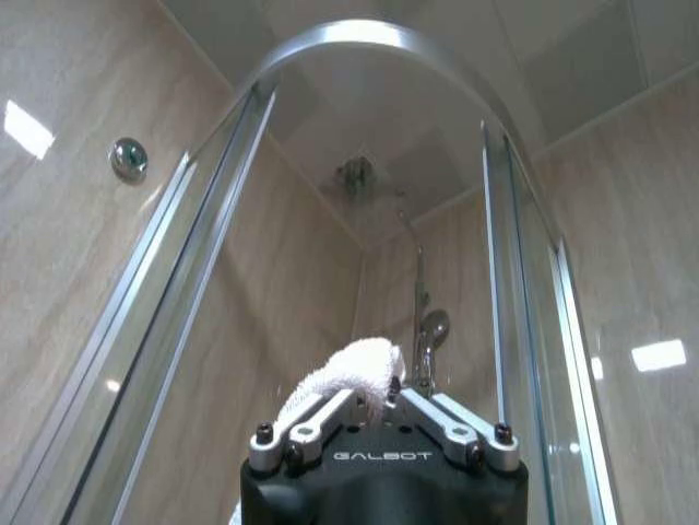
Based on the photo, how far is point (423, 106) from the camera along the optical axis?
1247mm

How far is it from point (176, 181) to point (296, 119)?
1.623 ft

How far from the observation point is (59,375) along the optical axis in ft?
2.571

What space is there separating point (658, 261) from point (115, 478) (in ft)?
3.830

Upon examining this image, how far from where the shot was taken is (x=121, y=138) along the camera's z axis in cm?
100.9

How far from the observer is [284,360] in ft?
4.134

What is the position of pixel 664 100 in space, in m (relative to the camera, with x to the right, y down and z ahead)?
(0.907, -0.365, 1.029)

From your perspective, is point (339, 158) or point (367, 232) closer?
point (339, 158)

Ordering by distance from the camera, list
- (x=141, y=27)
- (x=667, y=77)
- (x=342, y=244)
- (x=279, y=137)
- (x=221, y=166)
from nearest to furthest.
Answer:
(x=221, y=166), (x=667, y=77), (x=141, y=27), (x=279, y=137), (x=342, y=244)

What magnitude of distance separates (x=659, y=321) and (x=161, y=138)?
140.4cm

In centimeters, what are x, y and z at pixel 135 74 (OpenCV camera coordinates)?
(-67.4, -44.6, 108.8)

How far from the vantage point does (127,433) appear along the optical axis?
0.491 metres

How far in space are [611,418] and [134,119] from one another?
1.403 meters

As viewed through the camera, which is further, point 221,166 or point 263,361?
point 263,361

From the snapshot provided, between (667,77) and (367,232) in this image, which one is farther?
(367,232)

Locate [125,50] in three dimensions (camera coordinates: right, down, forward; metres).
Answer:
(-0.703, -0.498, 1.081)

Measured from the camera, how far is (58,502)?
0.705m

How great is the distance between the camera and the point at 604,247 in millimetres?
976

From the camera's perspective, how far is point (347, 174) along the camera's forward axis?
1.495m

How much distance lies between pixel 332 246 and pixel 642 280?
1101 mm

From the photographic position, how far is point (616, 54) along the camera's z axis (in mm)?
1026

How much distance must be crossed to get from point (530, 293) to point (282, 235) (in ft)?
3.115

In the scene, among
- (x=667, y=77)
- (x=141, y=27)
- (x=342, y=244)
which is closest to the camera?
(x=667, y=77)
